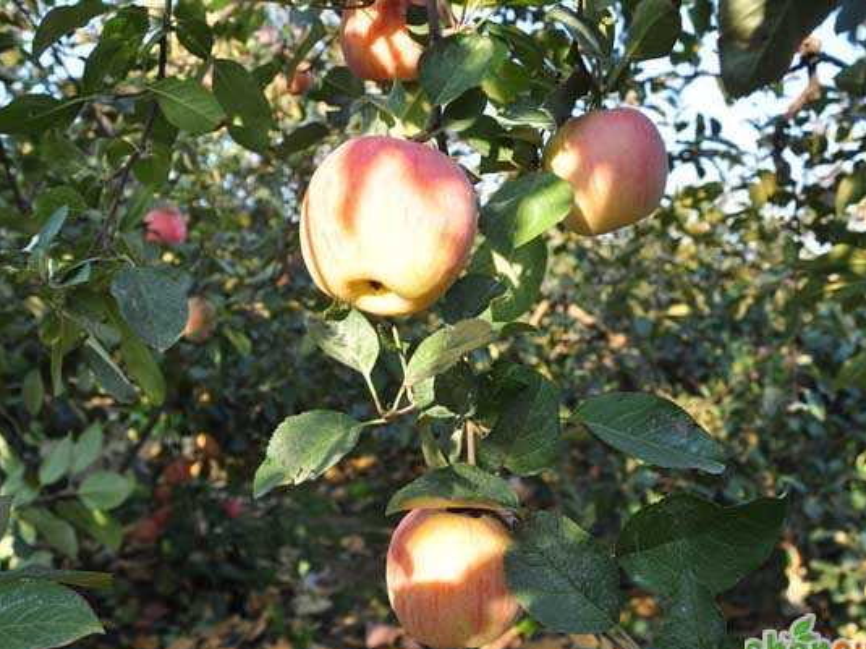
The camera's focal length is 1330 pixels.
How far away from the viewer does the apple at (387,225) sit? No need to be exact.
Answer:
67 cm
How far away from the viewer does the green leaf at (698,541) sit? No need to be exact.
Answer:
59 cm
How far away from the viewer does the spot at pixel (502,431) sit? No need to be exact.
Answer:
66 cm
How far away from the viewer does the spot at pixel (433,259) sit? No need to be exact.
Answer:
66 cm
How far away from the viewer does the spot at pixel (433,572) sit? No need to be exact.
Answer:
70 cm
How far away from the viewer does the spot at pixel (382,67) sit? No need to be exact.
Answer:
84 cm
